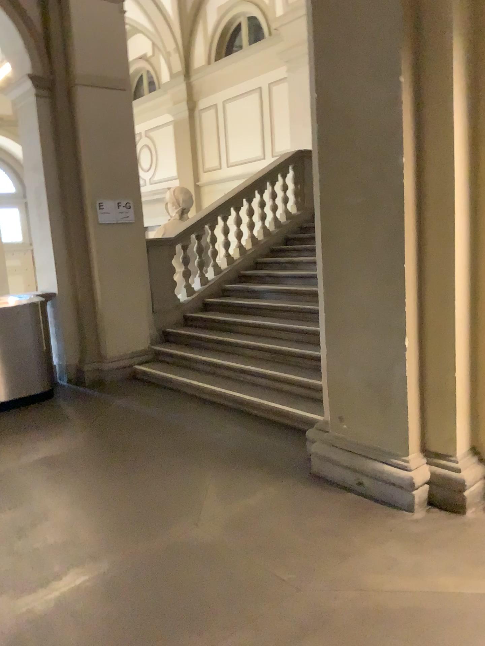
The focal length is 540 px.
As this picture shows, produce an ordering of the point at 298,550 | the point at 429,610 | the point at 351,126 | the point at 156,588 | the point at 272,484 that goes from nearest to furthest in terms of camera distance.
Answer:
the point at 429,610 → the point at 156,588 → the point at 298,550 → the point at 351,126 → the point at 272,484

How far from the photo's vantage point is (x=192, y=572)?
2379 millimetres

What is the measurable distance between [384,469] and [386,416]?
0.28 m

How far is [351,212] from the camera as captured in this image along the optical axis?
2912 millimetres

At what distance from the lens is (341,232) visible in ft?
9.77

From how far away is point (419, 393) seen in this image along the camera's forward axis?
9.28 feet

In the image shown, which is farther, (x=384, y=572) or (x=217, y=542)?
(x=217, y=542)

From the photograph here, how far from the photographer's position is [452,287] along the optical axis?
2.71 meters

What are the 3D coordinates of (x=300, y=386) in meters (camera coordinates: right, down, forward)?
(0.48, 0.55, 4.55)

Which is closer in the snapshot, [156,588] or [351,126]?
[156,588]

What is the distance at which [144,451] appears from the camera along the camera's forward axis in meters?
3.84

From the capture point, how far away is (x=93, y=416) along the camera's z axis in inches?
185

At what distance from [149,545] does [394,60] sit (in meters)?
2.64

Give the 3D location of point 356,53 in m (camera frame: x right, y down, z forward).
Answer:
(0.57, -1.36, 2.75)

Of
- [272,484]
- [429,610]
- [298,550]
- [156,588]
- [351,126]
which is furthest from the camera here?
[272,484]

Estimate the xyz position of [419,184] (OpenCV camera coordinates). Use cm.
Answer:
(88, -68, 270)

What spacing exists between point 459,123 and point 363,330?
113 centimetres

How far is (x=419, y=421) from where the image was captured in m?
2.84

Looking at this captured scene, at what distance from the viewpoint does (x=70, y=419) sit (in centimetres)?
466

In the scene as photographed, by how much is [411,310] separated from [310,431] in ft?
3.54

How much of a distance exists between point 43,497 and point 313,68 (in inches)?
115

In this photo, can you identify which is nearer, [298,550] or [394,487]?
[298,550]

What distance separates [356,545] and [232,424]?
6.19ft
